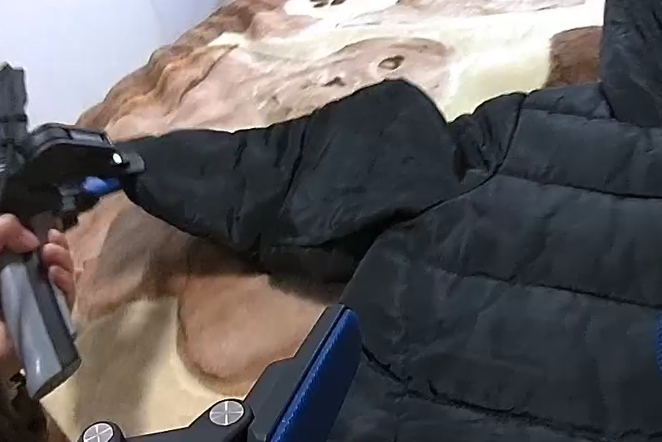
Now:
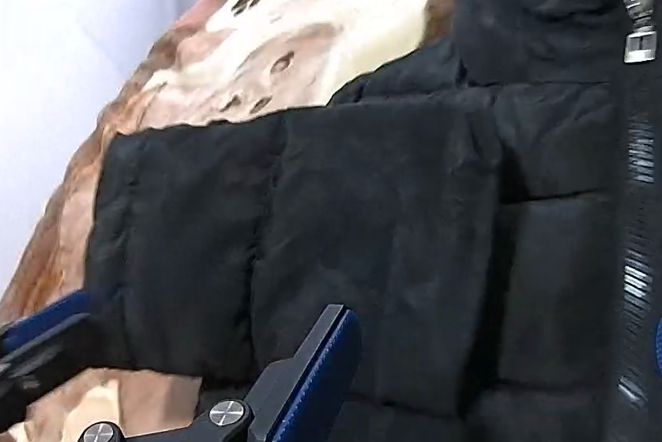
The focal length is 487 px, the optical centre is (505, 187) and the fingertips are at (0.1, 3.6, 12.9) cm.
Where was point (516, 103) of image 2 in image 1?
[660, 141]
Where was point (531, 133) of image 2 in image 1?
out of view
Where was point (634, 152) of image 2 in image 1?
out of view
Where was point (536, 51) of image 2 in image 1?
out of view
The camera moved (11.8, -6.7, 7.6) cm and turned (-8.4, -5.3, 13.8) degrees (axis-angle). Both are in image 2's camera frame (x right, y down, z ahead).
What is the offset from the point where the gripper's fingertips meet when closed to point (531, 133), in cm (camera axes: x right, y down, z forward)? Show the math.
In image 1: out of view, so can't triangulate
Depth by eye ≈ 21.8 cm
Right of the camera = (x - centre x) × depth / focal length = (531 - 505) × 21.8 / 487 = 1.2 cm
Down from the camera = (y - centre y) × depth / focal length = (133 - 187) × 21.8 / 487 = -2.4 cm
From the fingertips = (right, down, depth) - fingertips = (1.2, -2.4, 21.8) - (0.1, 3.6, 12.9) = (1.1, -6.0, 8.9) cm
Would closing now pinch that exact spot? no
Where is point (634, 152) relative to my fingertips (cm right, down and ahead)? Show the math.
In image 1: out of view, so can't triangulate
Depth by eye ≈ 19.6 cm
Right of the camera = (x - centre x) × depth / focal length = (634 - 505) × 19.6 / 487 = 5.2 cm
Down from the camera = (y - centre y) × depth / focal length = (152 - 187) × 19.6 / 487 = -1.4 cm
From the fingertips = (right, down, depth) - fingertips = (5.2, -1.4, 19.6) - (0.1, 3.6, 12.9) = (5.1, -5.0, 6.7) cm
Would closing now pinch that exact spot? no
